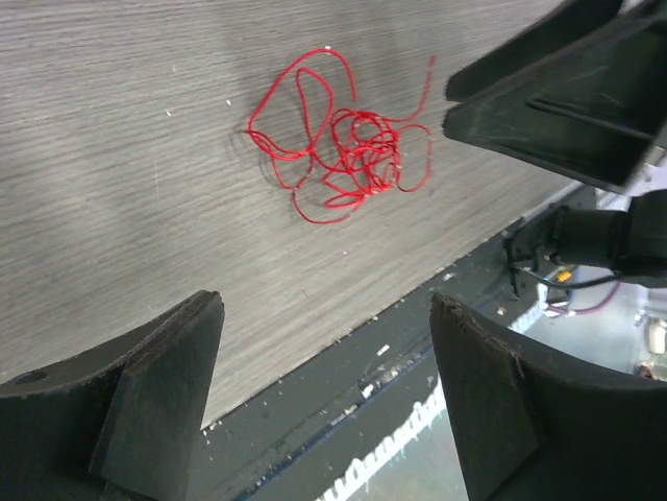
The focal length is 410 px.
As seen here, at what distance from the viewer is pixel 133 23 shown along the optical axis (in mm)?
196

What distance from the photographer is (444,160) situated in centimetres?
34.5

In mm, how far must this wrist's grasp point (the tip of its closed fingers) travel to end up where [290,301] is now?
122

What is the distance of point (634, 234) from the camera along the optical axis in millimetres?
375

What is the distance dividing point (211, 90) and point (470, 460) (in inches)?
8.29

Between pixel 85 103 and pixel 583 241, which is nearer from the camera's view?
pixel 85 103

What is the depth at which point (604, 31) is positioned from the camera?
0.152 meters

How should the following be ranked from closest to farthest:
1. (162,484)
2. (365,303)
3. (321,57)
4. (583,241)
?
(162,484)
(321,57)
(365,303)
(583,241)

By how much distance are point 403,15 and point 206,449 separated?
32.3 cm

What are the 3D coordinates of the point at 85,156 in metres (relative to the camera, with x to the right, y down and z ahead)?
(-0.117, -0.045, 0.190)

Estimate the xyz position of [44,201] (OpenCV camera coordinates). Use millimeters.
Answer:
(-131, -23, 183)

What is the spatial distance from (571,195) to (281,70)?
394 mm

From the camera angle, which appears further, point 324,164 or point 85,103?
point 324,164

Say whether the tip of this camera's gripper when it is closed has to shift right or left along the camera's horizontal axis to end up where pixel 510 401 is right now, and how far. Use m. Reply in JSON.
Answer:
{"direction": "right", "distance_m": 0.039}

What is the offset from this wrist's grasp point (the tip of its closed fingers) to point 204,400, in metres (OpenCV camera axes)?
(-0.037, 0.028, -0.023)

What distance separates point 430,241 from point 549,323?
0.251m

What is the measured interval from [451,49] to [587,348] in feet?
1.515

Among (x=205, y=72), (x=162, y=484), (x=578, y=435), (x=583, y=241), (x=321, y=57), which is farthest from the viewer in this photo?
(x=583, y=241)

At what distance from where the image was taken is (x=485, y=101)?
0.175 meters

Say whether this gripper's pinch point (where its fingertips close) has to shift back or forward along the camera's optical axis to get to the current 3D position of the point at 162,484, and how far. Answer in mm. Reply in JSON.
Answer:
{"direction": "back", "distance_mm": 54}

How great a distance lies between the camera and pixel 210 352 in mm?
132

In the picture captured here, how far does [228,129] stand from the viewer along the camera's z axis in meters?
0.230

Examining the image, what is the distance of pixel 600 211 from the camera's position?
0.426 m

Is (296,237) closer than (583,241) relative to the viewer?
Yes

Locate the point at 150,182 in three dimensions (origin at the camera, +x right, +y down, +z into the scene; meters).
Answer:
(-0.094, -0.036, 0.209)

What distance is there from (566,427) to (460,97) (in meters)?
0.223

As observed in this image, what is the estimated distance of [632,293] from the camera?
2.147 ft
